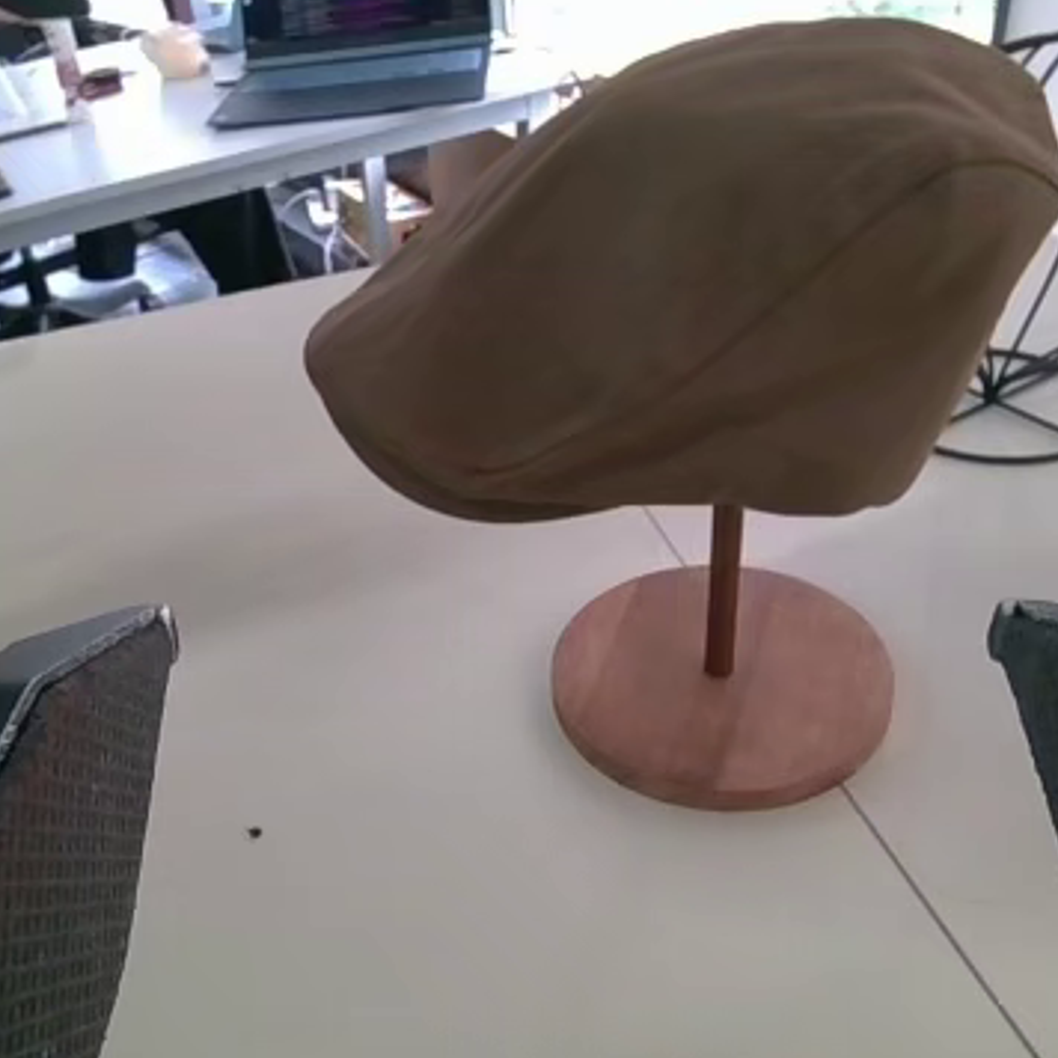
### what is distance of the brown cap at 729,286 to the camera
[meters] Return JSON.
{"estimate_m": 0.326}

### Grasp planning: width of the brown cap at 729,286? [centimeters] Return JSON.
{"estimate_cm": 13.6}

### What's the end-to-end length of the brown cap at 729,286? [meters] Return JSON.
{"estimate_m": 0.198}

